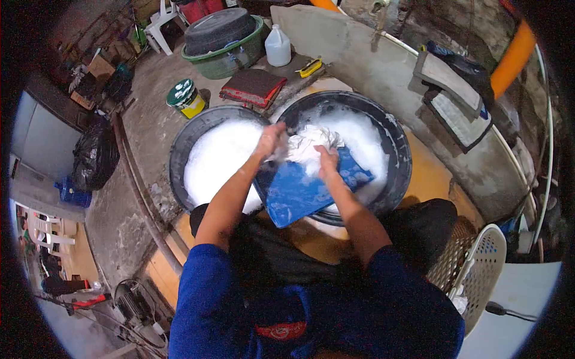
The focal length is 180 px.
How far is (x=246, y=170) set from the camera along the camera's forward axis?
16.25 inches

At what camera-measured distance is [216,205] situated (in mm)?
320

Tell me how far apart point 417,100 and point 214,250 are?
36.89 inches

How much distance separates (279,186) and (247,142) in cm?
31.9

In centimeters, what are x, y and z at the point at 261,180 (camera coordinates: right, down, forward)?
(-8.7, 0.5, 51.7)

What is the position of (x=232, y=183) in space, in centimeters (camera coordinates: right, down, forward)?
(-12.3, 1.0, 36.7)

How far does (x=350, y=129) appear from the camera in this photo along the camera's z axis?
2.445 feet

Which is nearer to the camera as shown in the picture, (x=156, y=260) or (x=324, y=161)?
(x=324, y=161)

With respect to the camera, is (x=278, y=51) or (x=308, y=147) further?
(x=278, y=51)

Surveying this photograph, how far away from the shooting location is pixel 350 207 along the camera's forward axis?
424 mm

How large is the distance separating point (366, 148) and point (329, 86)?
0.44m

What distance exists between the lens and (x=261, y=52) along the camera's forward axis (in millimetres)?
888

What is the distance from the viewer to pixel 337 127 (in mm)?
752

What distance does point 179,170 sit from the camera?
741mm

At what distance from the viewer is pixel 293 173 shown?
569 millimetres

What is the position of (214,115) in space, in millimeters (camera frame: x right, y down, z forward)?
(-349, -284, 743)

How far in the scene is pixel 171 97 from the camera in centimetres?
75.3

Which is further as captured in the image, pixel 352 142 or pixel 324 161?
pixel 352 142

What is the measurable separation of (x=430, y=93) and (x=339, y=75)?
0.53 m

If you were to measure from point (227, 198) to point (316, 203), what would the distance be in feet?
0.92

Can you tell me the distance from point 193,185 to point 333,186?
1.955ft
